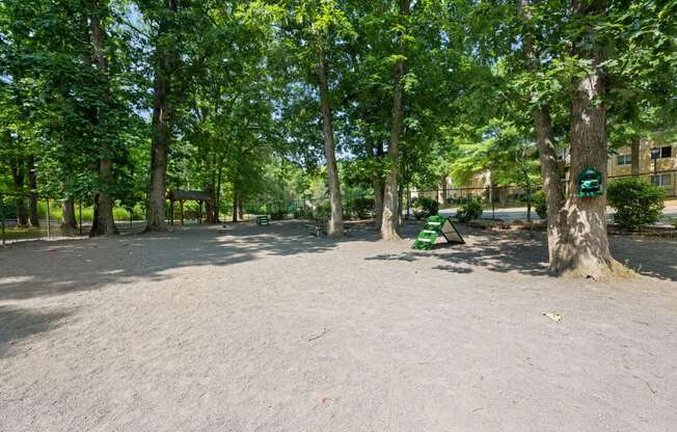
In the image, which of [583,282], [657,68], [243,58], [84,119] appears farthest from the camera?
[243,58]

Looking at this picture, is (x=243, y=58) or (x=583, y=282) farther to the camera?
(x=243, y=58)

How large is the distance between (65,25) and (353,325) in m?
15.5

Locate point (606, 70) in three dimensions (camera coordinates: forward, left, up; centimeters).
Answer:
(474, -421, 229)

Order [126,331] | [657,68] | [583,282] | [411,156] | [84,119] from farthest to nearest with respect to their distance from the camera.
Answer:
1. [411,156]
2. [84,119]
3. [583,282]
4. [657,68]
5. [126,331]

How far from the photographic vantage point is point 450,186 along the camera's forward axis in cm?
4631

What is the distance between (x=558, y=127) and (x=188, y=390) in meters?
9.04

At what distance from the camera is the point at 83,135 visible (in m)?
11.7

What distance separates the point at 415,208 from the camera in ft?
72.0

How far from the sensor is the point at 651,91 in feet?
15.4

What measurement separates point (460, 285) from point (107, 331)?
188 inches

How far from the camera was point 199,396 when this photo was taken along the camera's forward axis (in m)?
2.13

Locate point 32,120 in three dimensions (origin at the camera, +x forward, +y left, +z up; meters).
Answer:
(11.27, 11.41, 3.54)

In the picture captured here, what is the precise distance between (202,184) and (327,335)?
25.7m

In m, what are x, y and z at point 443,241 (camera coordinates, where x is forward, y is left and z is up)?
(10.32, -3.60, -0.87)

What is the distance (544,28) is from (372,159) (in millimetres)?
6319

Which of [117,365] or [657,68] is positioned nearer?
[117,365]

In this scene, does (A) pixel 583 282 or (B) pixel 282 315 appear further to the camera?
(A) pixel 583 282

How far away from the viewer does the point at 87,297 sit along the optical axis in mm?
4395

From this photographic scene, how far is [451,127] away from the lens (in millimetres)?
13562

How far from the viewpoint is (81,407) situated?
2.01 meters

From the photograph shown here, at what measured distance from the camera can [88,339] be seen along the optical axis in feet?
9.95

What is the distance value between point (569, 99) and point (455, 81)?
16.1 feet
